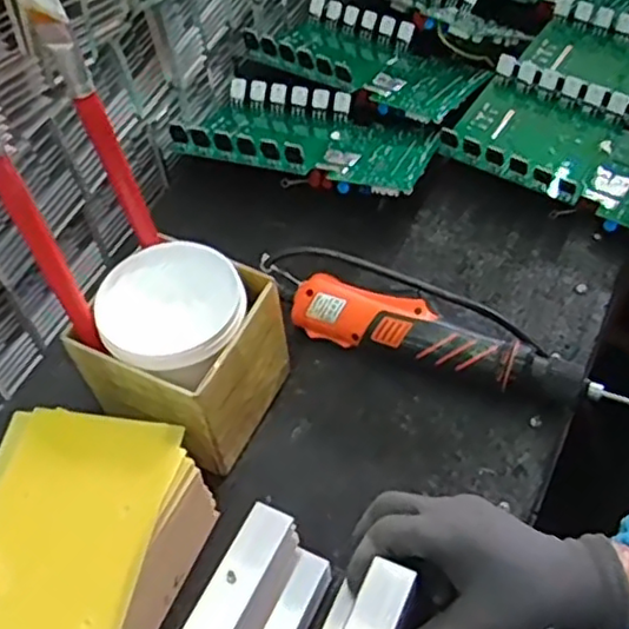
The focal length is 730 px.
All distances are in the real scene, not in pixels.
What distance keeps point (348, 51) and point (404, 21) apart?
74mm

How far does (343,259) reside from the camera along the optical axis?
583mm

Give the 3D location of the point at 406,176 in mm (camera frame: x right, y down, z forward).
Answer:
(80, -118, 626)

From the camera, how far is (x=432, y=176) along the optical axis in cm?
68.2

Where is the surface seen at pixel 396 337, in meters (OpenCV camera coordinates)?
(0.062, 0.017, 0.549)

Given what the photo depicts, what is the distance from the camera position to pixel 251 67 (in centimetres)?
75.0

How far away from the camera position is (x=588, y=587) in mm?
407

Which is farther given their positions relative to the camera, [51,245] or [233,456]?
[233,456]

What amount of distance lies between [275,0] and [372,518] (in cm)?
56.8

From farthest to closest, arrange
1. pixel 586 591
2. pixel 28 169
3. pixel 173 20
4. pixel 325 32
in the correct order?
pixel 325 32 → pixel 173 20 → pixel 28 169 → pixel 586 591

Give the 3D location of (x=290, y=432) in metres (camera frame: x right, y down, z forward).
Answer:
(-0.017, 0.088, 0.544)

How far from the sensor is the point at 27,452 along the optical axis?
0.445 meters

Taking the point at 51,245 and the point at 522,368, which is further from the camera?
the point at 522,368

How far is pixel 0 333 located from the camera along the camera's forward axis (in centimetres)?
55.2

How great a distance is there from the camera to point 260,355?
51.1cm

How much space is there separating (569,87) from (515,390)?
321mm

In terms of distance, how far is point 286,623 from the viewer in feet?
1.494

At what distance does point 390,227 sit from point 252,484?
10.83 inches

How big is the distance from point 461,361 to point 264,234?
24.7 cm

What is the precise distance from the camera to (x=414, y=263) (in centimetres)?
64.3

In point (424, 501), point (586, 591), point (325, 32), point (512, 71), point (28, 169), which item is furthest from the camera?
point (325, 32)

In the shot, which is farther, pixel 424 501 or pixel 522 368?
pixel 522 368

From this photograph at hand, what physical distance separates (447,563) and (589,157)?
40.5 centimetres
